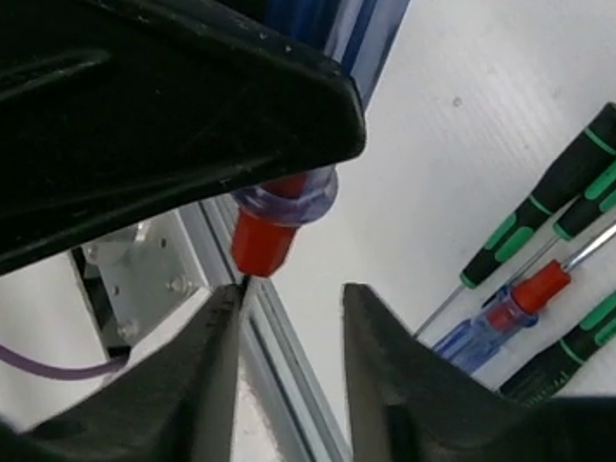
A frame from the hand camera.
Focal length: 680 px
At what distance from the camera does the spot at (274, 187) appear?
It's about 11.6cm away.

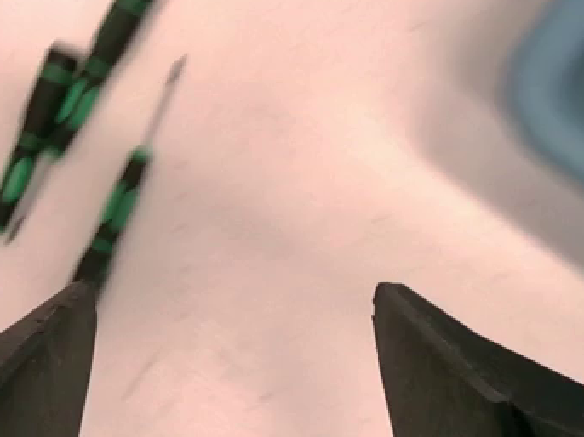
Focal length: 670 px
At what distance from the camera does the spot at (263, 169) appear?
It's about 32.6cm away.

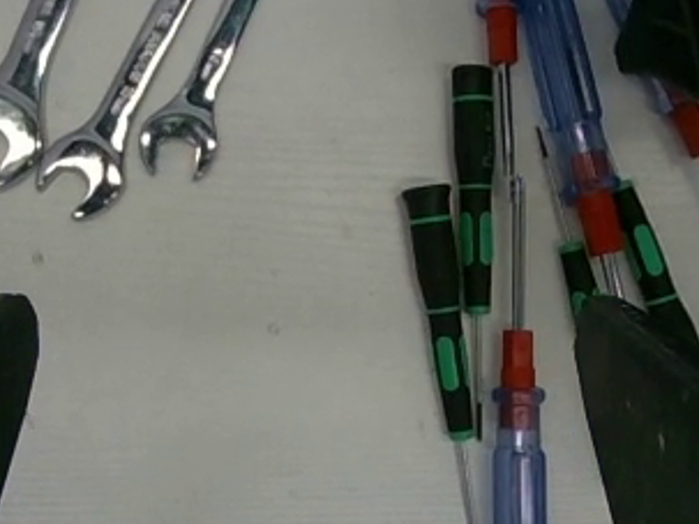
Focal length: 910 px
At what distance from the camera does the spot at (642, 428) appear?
It's about 12.0cm away.

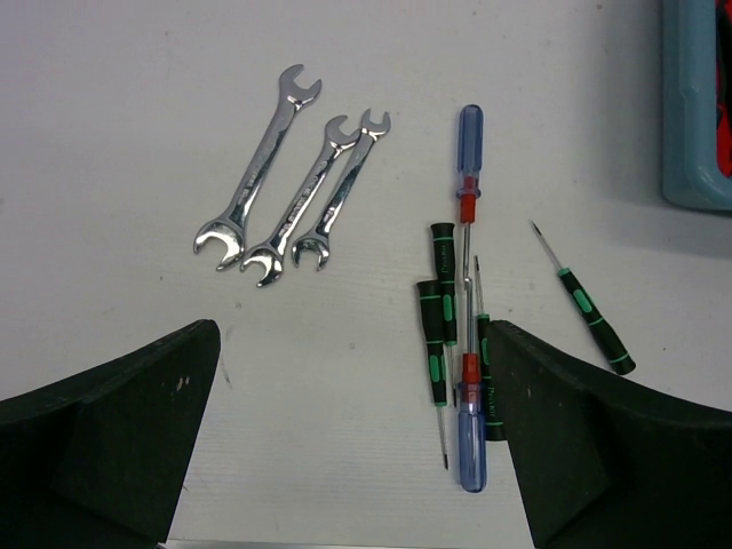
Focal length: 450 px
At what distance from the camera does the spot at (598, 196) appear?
It's about 39.6cm away.

